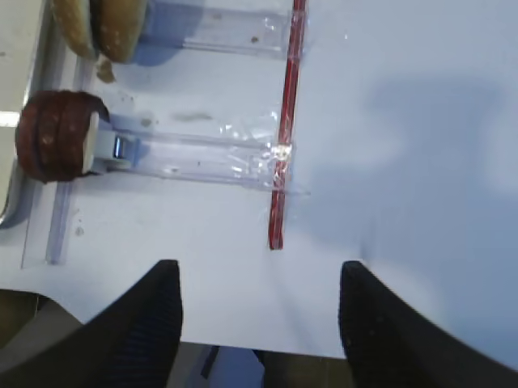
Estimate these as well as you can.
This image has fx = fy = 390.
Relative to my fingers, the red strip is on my right.
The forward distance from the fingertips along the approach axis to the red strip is 17 centimeters.
